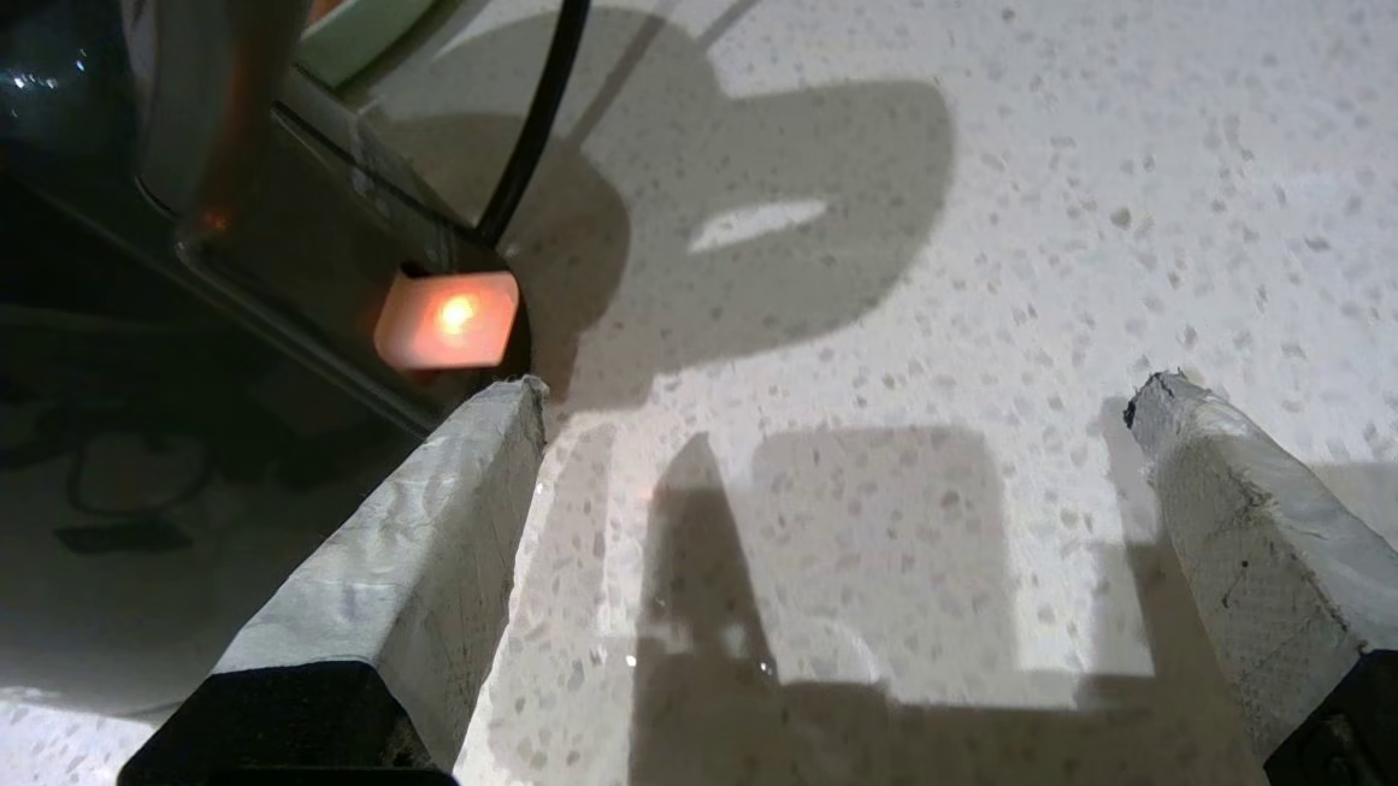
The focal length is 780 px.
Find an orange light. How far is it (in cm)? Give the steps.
Location: (447, 320)
Endpoints: (376, 322), (515, 320)
Apparent span = √((515 − 376)² + (322 − 320)²) = 139 px
True span ≈ 2.5 cm
Distance from the camera = focal length × true span ÷ apparent span = 780 × 2.5 ÷ 139 = 14.0 cm
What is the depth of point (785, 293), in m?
0.184
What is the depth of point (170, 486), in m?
0.125
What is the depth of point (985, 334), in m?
0.165
